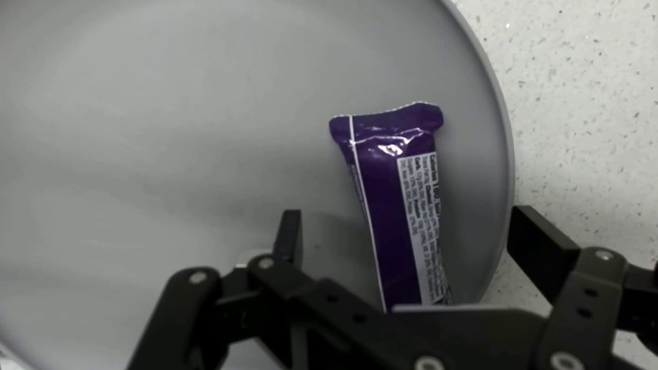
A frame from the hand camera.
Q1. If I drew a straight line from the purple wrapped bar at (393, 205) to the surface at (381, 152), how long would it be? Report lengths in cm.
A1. 2.4 cm

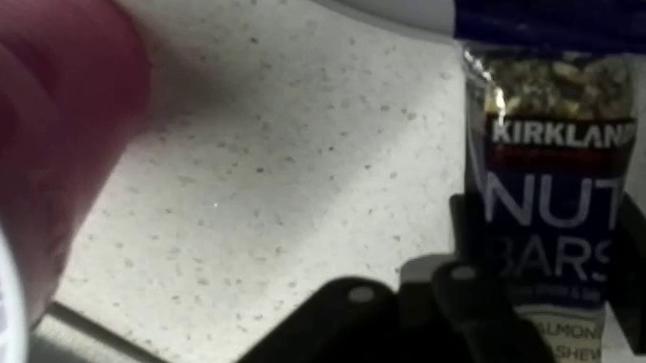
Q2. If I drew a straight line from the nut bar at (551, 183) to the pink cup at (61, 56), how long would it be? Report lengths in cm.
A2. 11.1 cm

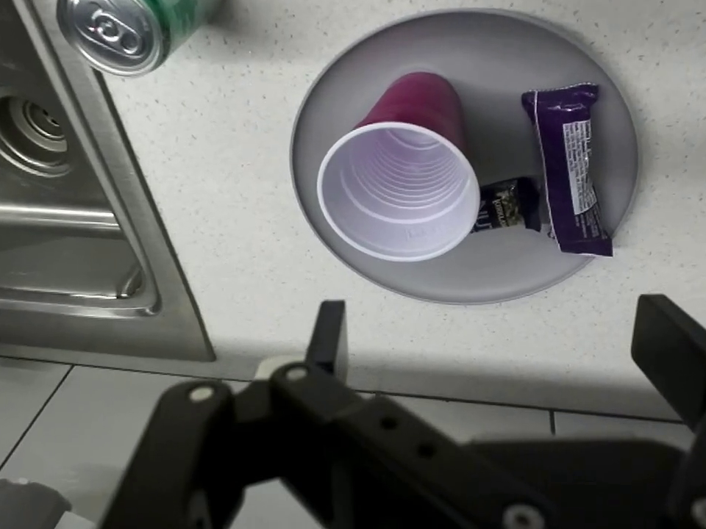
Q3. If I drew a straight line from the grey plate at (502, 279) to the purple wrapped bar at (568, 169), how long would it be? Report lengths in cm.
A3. 14.1 cm

